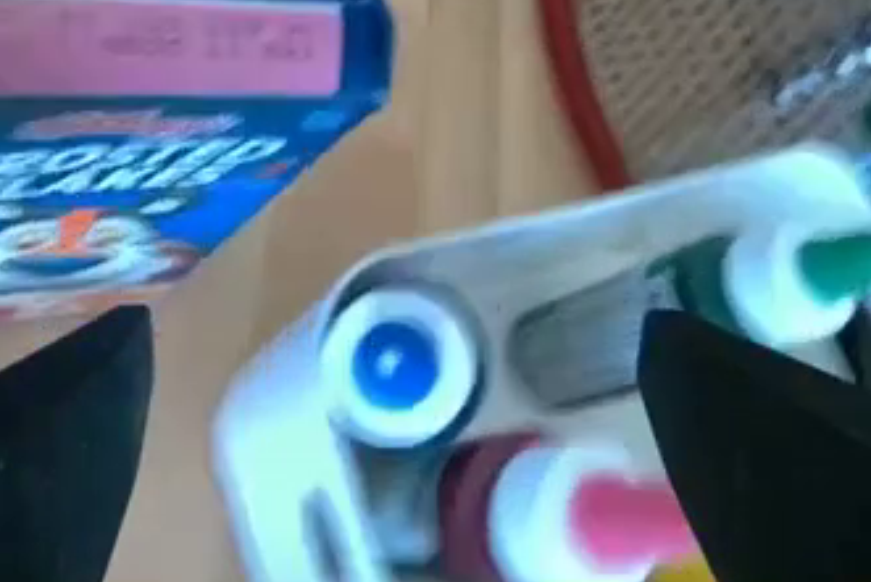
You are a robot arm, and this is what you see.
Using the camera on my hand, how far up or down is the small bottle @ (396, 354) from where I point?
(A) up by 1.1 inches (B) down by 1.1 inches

B

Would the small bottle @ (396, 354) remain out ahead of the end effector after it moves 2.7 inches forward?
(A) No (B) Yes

A

